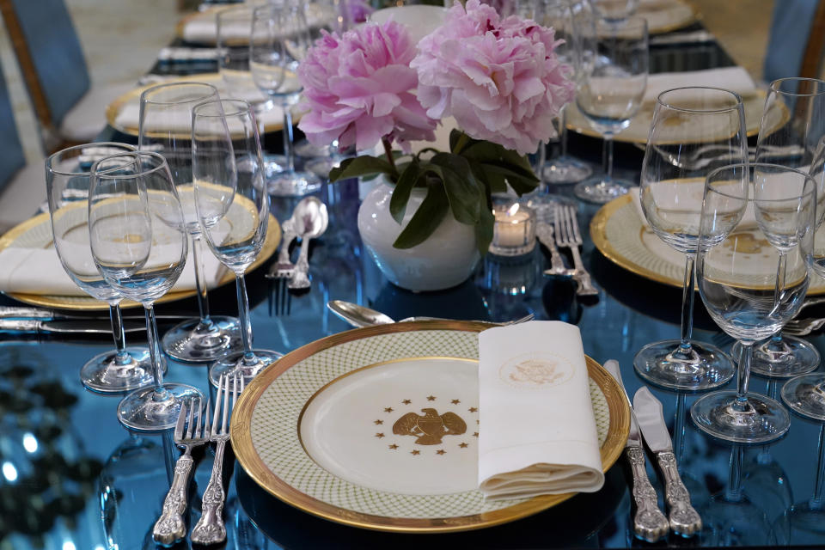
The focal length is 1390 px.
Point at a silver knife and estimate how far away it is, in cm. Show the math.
Position in the image: (642, 485)
Edge pixels: (613, 359), (654, 541)
Apparent size = sqrt((654 - 613)^2 + (541 - 359)^2) = 187 px
Actual size ≈ 13.2 cm
Depth = focal length * actual size / apparent size = 1390 * 13.2 / 187 = 98.1 cm
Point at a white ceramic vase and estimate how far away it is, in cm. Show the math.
Position in the image: (422, 257)
Edge pixels: (358, 210), (469, 275)
Apparent size = sqrt((469 - 358)^2 + (275 - 210)^2) = 129 px
Actual size ≈ 11.8 cm
Depth = focal length * actual size / apparent size = 1390 * 11.8 / 129 = 127.1 cm
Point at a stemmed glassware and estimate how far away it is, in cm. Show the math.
Position in the image: (682, 216)
Edge pixels: (677, 387), (693, 88)
Apparent size = sqrt((693 - 677)^2 + (387 - 88)^2) = 299 px
Actual size ≈ 24.7 cm
Depth = focal length * actual size / apparent size = 1390 * 24.7 / 299 = 114.8 cm
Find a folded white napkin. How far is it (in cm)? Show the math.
Position in the image: (535, 413)
Edge pixels: (528, 322), (540, 494)
Apparent size = sqrt((540 - 528)^2 + (494 - 322)^2) = 172 px
Actual size ≈ 12.5 cm
Depth = focal length * actual size / apparent size = 1390 * 12.5 / 172 = 101.0 cm
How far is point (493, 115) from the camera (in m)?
1.156
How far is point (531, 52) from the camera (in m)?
1.144
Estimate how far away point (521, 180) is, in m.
1.274
